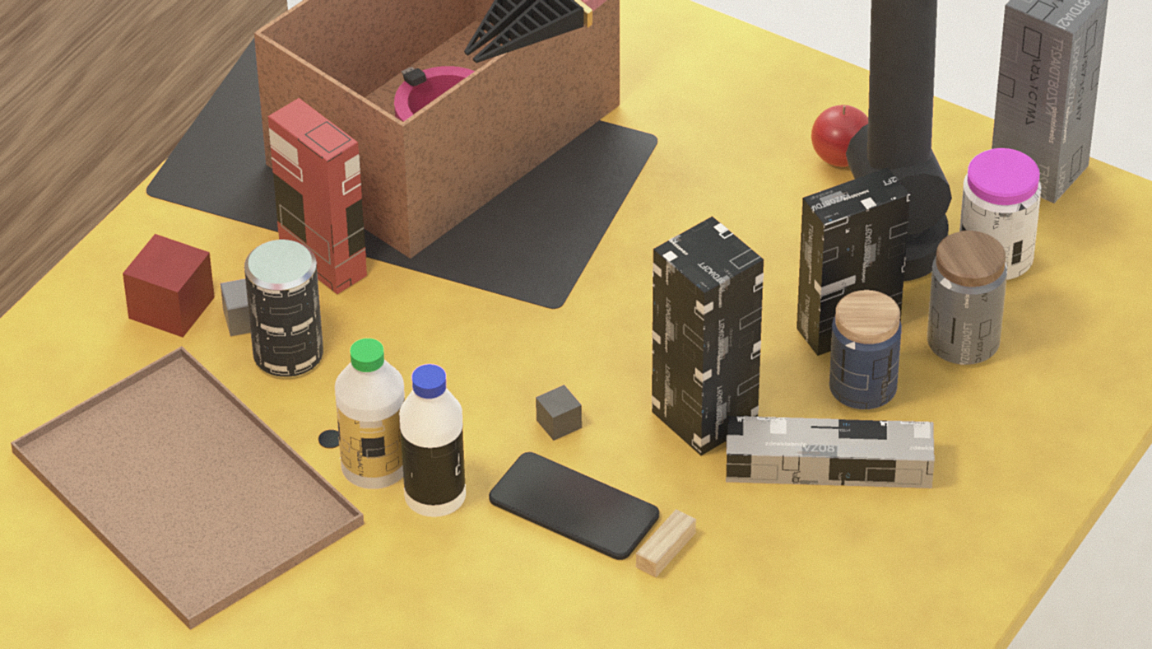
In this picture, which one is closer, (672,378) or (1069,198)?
(672,378)

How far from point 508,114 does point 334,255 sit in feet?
0.74

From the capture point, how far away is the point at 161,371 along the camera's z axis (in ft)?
11.35

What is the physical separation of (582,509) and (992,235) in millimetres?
489

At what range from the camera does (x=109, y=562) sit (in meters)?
3.30

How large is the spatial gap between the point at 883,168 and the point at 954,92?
4.196 feet

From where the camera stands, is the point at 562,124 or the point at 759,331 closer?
the point at 759,331

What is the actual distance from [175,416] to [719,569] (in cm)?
53.1

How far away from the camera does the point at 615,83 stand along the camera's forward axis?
369.6 cm

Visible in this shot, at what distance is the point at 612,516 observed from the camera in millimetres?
3319

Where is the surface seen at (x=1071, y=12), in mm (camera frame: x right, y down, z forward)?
(466, -293, 3484)

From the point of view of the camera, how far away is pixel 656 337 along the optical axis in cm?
334.6

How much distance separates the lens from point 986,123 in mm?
3701

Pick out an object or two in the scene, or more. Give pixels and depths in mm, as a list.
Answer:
- box [705,333]: 3271 mm

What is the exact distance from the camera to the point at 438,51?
12.400ft

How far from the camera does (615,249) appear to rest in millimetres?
3577

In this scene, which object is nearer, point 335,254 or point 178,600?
point 178,600

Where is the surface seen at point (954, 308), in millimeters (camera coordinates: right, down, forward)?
(348, -15, 3406)
